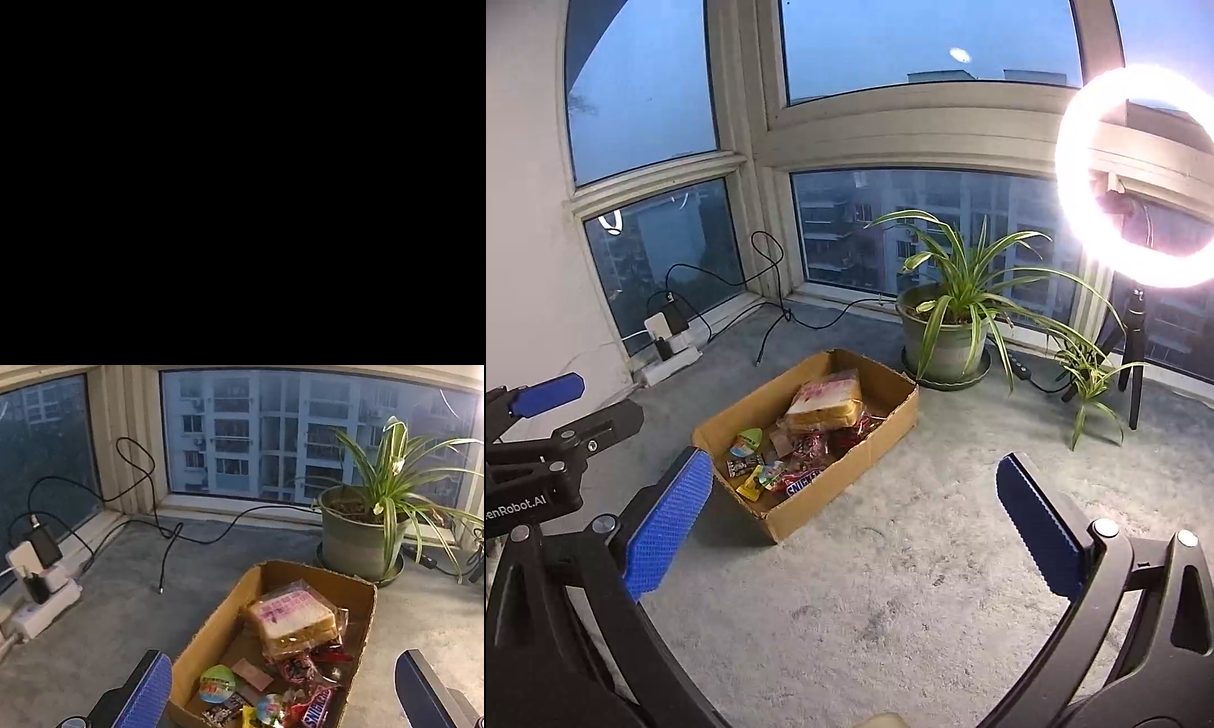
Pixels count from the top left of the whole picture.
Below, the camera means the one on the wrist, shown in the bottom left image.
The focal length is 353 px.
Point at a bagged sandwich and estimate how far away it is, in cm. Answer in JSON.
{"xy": [293, 618], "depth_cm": 38.8}
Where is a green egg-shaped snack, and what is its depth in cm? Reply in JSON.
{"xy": [217, 682], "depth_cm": 35.7}
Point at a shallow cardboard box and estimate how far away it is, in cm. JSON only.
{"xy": [203, 637], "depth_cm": 38.0}
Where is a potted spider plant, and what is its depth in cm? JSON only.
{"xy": [364, 535], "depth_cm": 49.8}
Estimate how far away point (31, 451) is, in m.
0.466
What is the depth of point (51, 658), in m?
0.390
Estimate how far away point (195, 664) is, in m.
0.367
